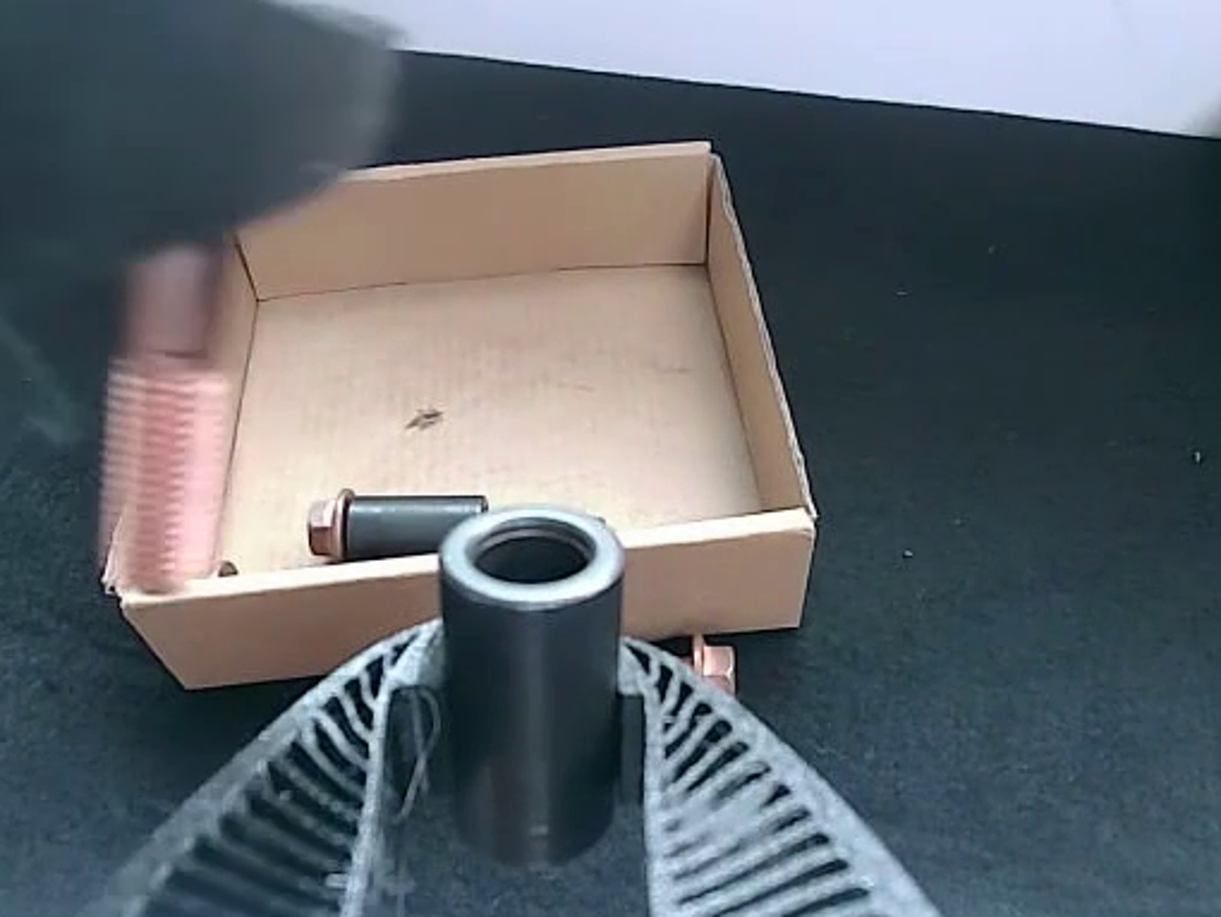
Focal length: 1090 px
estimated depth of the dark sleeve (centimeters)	11.0
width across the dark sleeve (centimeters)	1.8
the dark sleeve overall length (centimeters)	4.0
